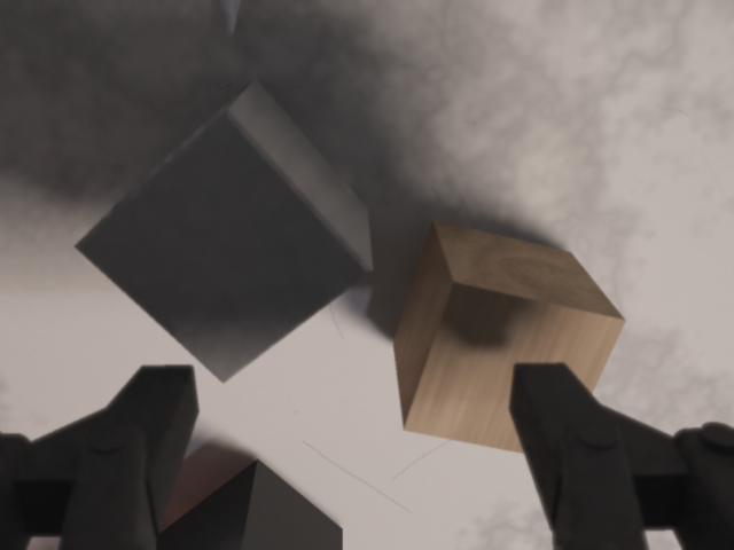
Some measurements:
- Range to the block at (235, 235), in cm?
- Roughly 10.0 cm.
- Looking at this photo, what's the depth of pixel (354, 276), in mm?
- Roughly 103 mm.
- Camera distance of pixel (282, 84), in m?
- Roughly 0.122 m.
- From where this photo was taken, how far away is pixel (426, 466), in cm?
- Roughly 15.9 cm.
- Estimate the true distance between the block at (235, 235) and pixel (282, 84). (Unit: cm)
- Roughly 3.7 cm.
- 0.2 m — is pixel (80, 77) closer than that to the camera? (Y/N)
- Y.
